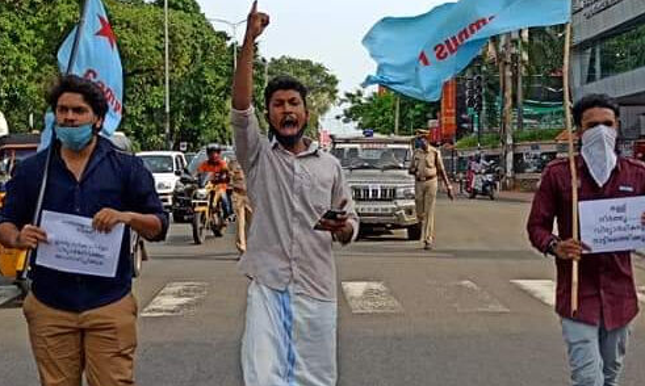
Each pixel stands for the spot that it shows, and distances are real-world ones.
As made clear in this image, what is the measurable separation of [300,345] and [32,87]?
95.6 ft

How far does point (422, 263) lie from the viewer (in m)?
15.8

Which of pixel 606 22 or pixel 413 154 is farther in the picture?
pixel 606 22

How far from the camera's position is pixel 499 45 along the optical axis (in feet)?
180

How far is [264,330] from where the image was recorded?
4591 millimetres

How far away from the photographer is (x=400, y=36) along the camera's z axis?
7926 mm

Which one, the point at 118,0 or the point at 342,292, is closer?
the point at 342,292

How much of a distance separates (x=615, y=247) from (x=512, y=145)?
48.6 m

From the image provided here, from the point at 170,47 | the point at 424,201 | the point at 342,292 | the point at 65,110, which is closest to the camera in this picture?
the point at 65,110

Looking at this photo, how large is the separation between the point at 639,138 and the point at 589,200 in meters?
56.6

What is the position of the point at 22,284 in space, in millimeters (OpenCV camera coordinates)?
(-3151, 963, 11817)

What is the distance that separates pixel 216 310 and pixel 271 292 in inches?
258

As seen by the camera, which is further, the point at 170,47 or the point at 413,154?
the point at 170,47

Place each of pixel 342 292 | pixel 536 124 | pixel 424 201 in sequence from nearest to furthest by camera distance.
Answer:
1. pixel 342 292
2. pixel 424 201
3. pixel 536 124

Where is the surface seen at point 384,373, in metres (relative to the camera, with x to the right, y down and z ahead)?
(0.44, 1.29, 7.86)

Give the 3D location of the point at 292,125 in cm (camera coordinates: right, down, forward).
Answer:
(-13, -29, 468)

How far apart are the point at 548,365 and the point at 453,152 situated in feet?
229

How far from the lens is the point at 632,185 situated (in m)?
4.97

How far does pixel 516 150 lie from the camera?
181 ft

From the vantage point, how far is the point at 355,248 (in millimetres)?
17959

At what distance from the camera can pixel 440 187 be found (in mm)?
52019

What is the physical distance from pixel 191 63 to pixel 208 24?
717 centimetres

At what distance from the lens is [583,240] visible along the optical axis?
4.89 metres
